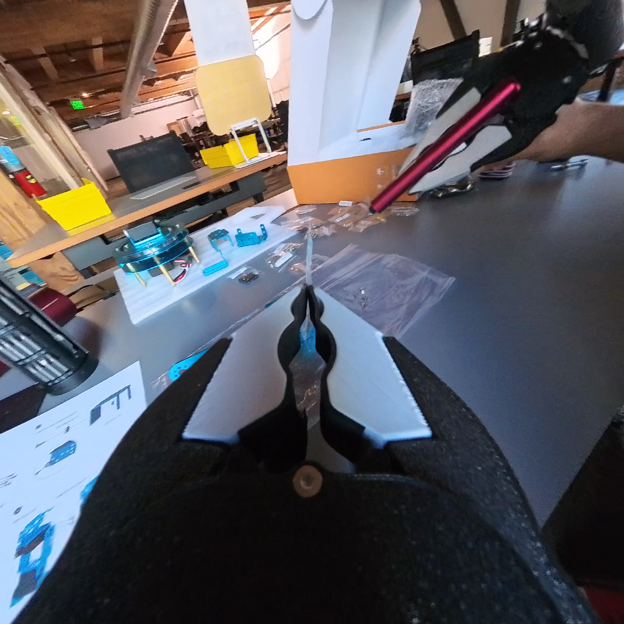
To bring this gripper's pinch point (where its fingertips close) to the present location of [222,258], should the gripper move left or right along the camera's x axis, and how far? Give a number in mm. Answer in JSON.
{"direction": "left", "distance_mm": 165}

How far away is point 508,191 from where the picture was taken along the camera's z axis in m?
0.417

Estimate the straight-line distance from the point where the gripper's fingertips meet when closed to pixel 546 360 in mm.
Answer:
187

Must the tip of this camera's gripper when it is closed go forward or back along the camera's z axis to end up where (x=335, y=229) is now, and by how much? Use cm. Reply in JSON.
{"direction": "forward", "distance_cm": 31.5}

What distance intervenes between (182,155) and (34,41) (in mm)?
5796

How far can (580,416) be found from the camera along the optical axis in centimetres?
16.3

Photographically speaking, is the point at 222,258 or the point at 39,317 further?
the point at 222,258

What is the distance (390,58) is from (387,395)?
841mm

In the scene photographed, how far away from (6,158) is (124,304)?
2343 mm

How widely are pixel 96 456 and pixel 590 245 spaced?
522 mm

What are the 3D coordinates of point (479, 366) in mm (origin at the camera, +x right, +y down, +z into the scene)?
(131, 42, 205)

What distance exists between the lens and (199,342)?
313 mm

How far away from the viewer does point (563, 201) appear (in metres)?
0.358

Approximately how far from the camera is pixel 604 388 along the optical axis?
0.564 feet

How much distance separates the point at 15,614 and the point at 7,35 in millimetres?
7809

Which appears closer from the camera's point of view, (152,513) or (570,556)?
(152,513)

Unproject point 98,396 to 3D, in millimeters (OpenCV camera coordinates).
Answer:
(-230, 91, 282)

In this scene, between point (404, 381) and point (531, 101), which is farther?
point (531, 101)

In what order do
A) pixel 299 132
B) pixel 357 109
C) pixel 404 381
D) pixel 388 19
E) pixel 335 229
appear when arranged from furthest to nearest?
pixel 357 109 → pixel 388 19 → pixel 299 132 → pixel 335 229 → pixel 404 381

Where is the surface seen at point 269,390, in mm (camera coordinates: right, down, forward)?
(-12, 23, 75)

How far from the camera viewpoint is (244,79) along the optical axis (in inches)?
44.94

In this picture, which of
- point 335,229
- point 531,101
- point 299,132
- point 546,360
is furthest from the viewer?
point 299,132

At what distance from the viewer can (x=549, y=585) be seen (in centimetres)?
4.2

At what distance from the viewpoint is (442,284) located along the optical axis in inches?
11.28

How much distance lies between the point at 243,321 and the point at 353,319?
0.242 meters

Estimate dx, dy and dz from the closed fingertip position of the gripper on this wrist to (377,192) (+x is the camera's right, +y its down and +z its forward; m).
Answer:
(0.126, -0.215, 0.352)

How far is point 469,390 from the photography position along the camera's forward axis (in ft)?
0.630
